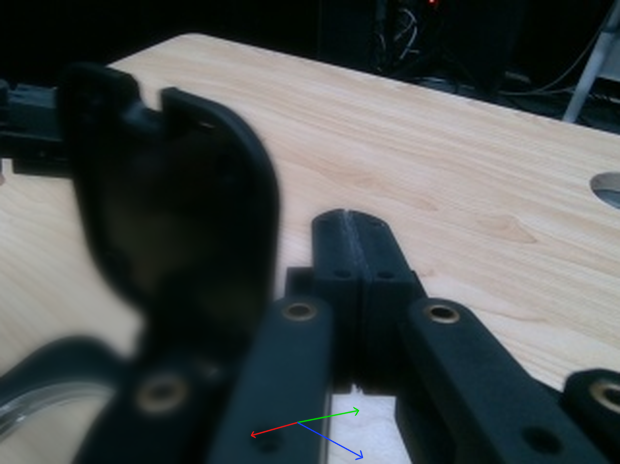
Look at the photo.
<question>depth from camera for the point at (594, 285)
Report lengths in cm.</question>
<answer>24.6</answer>
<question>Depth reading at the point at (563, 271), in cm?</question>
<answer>25.4</answer>
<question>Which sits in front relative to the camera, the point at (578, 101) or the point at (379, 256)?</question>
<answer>point at (379, 256)</answer>
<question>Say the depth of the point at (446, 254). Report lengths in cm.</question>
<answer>26.8</answer>
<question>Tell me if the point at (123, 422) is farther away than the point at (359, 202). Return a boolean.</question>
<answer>false</answer>
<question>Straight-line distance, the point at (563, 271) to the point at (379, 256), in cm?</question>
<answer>21.8</answer>
